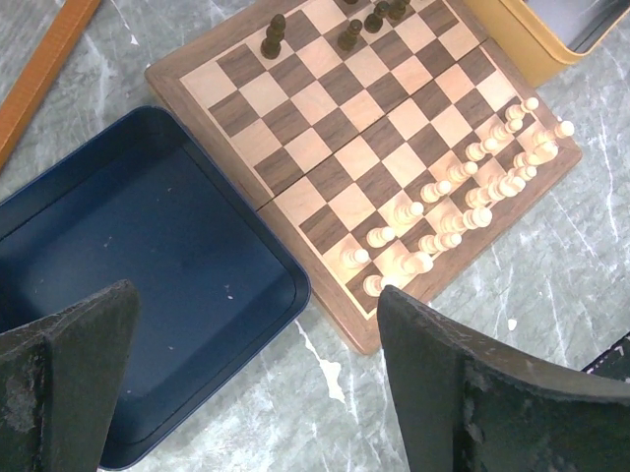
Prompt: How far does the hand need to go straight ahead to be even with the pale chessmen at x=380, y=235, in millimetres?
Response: 131 mm

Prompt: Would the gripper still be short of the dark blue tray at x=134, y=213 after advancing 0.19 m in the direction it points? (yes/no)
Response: No

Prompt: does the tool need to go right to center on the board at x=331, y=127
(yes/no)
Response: Yes

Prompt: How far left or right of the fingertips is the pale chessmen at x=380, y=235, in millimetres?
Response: Right by 88 mm

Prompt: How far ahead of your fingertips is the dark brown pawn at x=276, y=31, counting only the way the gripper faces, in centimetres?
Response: 25.3 cm

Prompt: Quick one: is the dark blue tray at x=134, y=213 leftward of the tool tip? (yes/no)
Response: Yes

